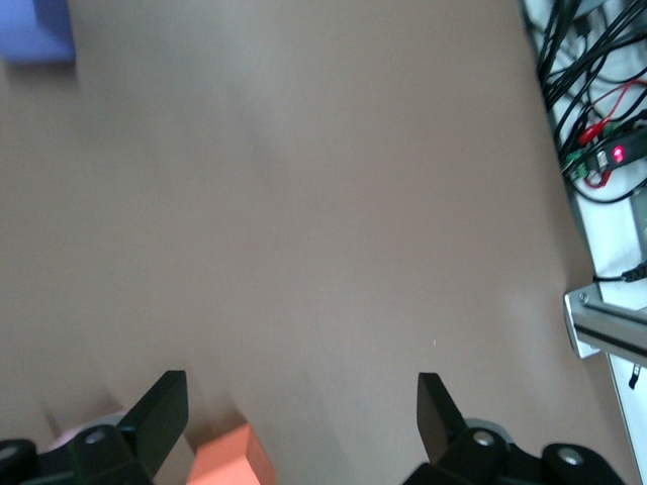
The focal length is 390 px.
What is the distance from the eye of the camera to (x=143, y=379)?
397mm

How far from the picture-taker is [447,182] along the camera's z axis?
423 mm

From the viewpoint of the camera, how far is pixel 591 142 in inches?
17.44

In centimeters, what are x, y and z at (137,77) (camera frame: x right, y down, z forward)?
(-18.2, -16.4, 37.4)

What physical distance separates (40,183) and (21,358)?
6.76 inches

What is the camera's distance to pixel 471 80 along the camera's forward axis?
0.418 m

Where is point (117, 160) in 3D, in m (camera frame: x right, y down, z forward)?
(-0.203, -0.084, 0.377)

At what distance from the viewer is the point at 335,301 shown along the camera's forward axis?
1.369ft

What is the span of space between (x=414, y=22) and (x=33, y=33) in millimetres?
348

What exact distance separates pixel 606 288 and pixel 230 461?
0.453 m

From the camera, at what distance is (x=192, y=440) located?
40.9 centimetres

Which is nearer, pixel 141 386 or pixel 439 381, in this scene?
pixel 439 381

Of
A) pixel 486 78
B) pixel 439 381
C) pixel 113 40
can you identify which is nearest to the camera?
pixel 439 381

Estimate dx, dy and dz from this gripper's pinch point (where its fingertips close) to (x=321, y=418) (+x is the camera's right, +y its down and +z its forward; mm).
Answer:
(5, 125, 261)

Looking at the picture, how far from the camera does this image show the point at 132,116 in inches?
14.82

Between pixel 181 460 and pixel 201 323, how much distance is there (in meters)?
0.148

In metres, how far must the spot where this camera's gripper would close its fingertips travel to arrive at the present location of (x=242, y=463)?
0.237

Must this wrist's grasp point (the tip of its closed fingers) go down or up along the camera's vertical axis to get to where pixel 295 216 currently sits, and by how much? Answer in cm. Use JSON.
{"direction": "up", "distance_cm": 9.3}

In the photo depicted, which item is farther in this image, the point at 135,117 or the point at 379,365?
the point at 379,365

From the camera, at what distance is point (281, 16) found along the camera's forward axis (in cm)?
38.7

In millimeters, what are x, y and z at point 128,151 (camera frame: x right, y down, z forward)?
(-192, -93, 378)

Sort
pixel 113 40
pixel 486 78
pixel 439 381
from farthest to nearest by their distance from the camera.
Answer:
pixel 486 78 → pixel 113 40 → pixel 439 381

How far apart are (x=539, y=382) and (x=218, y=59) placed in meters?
0.501

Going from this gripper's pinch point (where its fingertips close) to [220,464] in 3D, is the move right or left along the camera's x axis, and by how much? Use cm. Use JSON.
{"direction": "left", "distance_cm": 8.7}

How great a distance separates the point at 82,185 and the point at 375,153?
0.292 meters

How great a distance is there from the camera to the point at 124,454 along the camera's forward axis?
3.67 inches
